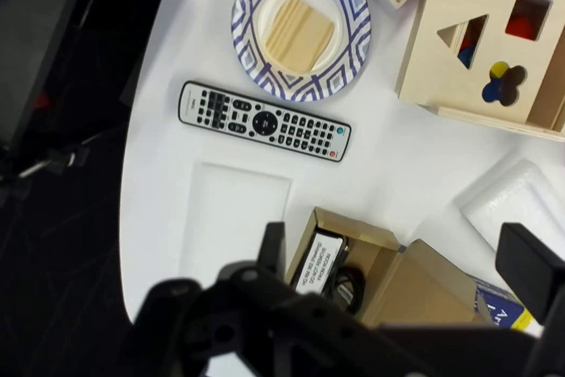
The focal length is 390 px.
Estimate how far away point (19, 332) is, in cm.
143.6
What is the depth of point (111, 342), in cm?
150.3
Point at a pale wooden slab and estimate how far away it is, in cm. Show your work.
Location: (298, 38)
Edge pixels: (273, 22), (321, 54)
Span in pixels = sqrt((321 - 273)^2 + (54 - 22)^2) = 58 px
Real span: about 6.4 cm
Distance = focal length * real span / span in pixels = 390 * 6.4 / 58 = 43.0 cm
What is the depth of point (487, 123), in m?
0.367
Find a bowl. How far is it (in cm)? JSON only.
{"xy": [327, 83], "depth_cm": 45.1}
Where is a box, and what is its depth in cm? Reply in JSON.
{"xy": [431, 72], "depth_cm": 35.8}
